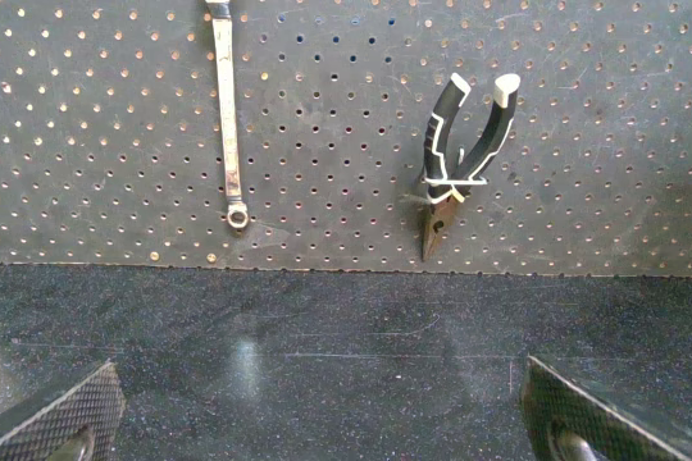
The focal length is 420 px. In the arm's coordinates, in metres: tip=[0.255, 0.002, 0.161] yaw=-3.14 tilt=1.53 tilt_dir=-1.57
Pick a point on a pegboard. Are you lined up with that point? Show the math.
Pegboard: pixel (62, 115)
Where the gripper would land if lowered straight down: below the picture
Error right in the picture: about -0.212 m
Error up in the picture: about 0.244 m
Picture right, in the arm's axes = (cos(yaw), sin(yaw)) = (cos(-3.14), sin(-3.14)) = (-1.000, -0.002)
Picture up, in the arm's axes = (-sin(yaw), cos(yaw)) = (0.002, -1.000)
Move = error right * picture right + error up * picture up = -0.212 * (-1.000, -0.002) + 0.244 * (0.002, -1.000) = (0.212, -0.244) m
Target = tip + move = (0.255, 0.002) + (0.212, -0.244) = (0.467, -0.242) m
Distance to move = sqrt(0.212^2 + (-0.244)^2) = 0.323 m
Lined up (within 0.02 m)? 0.323 >= 0.02, so no
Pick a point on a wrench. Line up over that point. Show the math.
Wrench: pixel (224, 115)
Where the gripper would land if lowered straight down: below the picture
Error right in the picture: about -0.083 m
Error up in the picture: about 0.248 m
Picture right, in the arm's axes = (cos(yaw), sin(yaw)) = (cos(-3.14), sin(-3.14)) = (-1.000, -0.002)
Picture up, in the arm's axes = (-sin(yaw), cos(yaw)) = (0.002, -1.000)
Move = error right * picture right + error up * picture up = -0.083 * (-1.000, -0.002) + 0.248 * (0.002, -1.000) = (0.083, -0.248) m
Target = tip + move = (0.255, 0.002) + (0.083, -0.248) = (0.338, -0.246) m
Distance to move = sqrt(0.083^2 + (-0.248)^2) = 0.262 m
Lined up before moving (within 0.02 m)? 0.262 >= 0.02, so no
